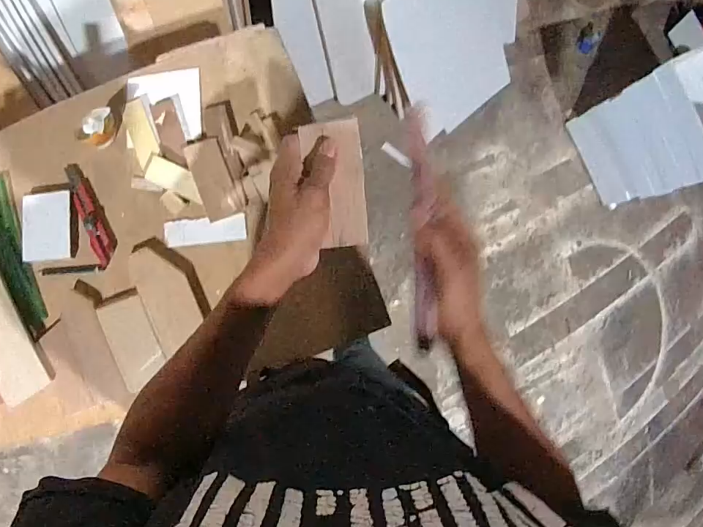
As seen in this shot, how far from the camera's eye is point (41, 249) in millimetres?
578

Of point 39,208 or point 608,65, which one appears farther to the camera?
point 608,65

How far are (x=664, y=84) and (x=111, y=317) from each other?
156.3 centimetres

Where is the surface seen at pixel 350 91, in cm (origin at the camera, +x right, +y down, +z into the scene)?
(0.1, -58.5, 146.0)

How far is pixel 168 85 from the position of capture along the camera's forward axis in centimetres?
64.5

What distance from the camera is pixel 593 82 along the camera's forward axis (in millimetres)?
1754

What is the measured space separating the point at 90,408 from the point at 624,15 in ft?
8.248

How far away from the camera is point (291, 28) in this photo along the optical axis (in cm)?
118.3

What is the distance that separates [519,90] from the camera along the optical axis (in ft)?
5.357

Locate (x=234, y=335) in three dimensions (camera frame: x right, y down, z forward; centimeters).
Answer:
(-10.1, 6.4, 38.3)

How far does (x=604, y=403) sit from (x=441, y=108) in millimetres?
1355

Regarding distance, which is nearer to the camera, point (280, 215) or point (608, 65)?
point (280, 215)

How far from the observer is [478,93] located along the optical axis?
149.9 centimetres

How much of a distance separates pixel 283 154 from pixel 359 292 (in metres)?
0.305

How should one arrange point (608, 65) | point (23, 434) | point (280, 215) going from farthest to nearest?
point (608, 65), point (23, 434), point (280, 215)

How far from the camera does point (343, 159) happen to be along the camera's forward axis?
0.418 meters

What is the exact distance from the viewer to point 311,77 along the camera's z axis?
4.575ft

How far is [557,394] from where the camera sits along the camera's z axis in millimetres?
1597

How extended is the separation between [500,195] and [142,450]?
1494mm

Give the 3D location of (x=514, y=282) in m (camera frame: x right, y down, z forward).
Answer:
(0.588, 0.077, 1.556)

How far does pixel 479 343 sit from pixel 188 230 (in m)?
0.449

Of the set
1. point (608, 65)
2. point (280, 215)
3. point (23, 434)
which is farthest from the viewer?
point (608, 65)
